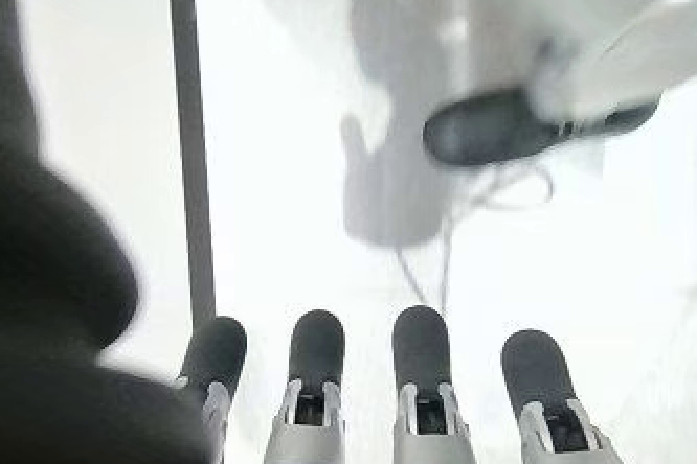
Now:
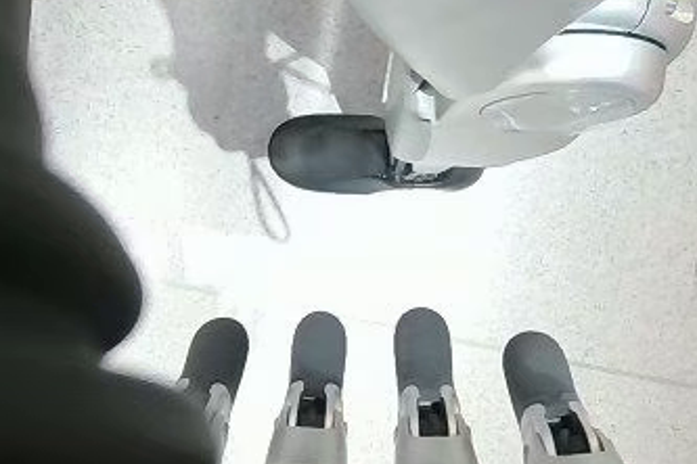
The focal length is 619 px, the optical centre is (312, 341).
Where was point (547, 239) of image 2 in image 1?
out of view
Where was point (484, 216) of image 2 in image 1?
[680, 146]
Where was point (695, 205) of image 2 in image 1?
out of view
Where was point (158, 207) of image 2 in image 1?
[330, 226]
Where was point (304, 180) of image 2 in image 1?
[465, 160]
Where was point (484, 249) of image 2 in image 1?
[683, 185]
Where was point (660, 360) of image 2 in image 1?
out of view
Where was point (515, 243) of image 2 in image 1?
out of view
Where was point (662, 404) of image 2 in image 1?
out of view
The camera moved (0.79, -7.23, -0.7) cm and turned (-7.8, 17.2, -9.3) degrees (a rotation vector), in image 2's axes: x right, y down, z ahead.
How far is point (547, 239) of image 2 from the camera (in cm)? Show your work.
In image 1: out of view, so can't triangulate
Depth by eye ≈ 51.1 cm
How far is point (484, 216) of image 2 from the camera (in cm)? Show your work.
In image 1: (680, 146)
Lens distortion: small
Without the rotation = (680, 146) rotated by (7.8, -17.2, 9.3) degrees = (501, 124)
Disparity in y = 124 − 216 = -92 px
Pixels from centre = 124 − 341 = -217 px
Depth = (focal length × move down − pixels from centre × move ahead) ÷ disparity = (619 × (-7.23) − (-217) × (-0.7)) ÷ (-92) = (-4475.37 − 151.9) ÷ (-92) = -4627.27 ÷ (-92) = 50.3 cm
